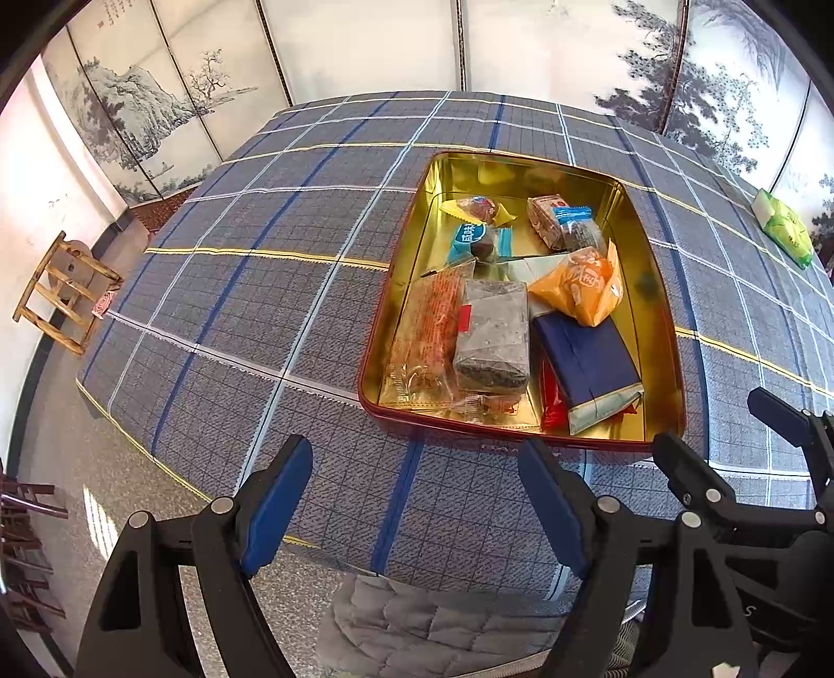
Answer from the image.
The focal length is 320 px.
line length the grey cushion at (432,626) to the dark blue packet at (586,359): 9.4 inches.
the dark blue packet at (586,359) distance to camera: 6.4 inches.
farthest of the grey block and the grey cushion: The grey cushion.
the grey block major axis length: 2.6 inches.
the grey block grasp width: 1.4 inches.
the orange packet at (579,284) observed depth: 6.0 inches.
